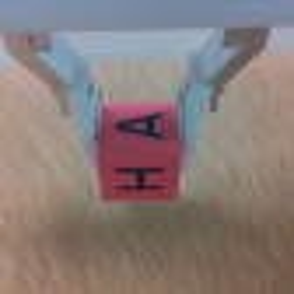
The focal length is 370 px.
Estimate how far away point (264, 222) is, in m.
0.196
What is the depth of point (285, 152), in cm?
23.4
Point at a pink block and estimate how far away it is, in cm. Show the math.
Location: (141, 145)
Edges: (99, 150), (180, 150)
Size in pixels = 180 − 99 = 81 px
Physical size ≈ 3.5 cm
Distance = focal length × physical size ÷ size in pixels = 370 × 3.5 ÷ 81 = 16.0 cm
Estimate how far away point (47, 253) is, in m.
0.182
